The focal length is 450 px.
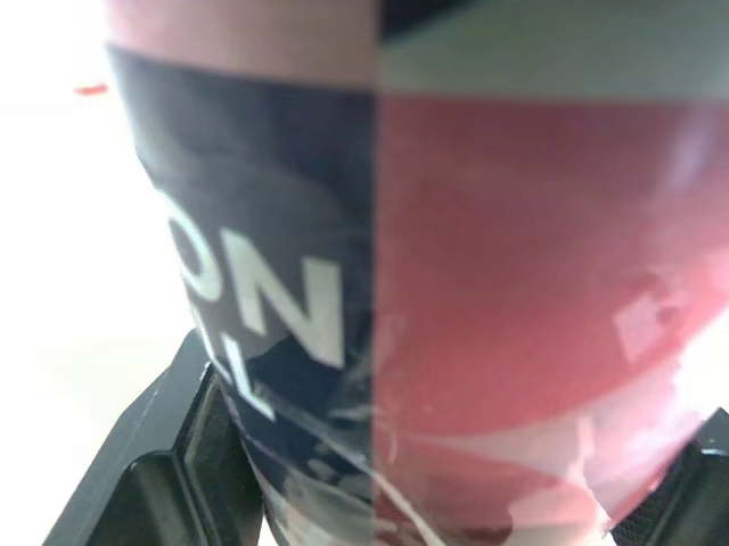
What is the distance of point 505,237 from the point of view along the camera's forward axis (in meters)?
0.04

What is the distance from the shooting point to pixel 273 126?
0.132ft

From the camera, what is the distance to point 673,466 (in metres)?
0.06

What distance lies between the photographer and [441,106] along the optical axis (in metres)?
0.04

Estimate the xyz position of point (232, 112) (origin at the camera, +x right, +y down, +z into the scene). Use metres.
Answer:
(-0.012, -0.015, 0.041)

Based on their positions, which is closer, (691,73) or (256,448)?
(691,73)

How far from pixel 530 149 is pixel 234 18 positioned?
27mm

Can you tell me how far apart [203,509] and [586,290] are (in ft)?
0.19

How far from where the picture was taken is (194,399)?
0.06 m

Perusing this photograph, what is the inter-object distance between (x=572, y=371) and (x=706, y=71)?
0.102 ft

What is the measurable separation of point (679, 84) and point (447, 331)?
0.098ft

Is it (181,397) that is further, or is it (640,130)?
(181,397)

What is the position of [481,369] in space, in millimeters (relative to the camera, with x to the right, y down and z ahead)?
(12, 10, 48)

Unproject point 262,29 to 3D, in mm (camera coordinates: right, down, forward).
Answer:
(-9, -20, 36)

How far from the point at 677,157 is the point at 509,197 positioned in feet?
0.05

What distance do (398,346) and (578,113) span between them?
0.03 meters

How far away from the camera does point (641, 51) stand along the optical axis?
0.116 ft

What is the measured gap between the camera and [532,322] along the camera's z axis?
0.05m

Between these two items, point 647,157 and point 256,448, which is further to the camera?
point 256,448

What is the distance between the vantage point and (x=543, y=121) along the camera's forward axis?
0.04 metres

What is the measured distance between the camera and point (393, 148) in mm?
39
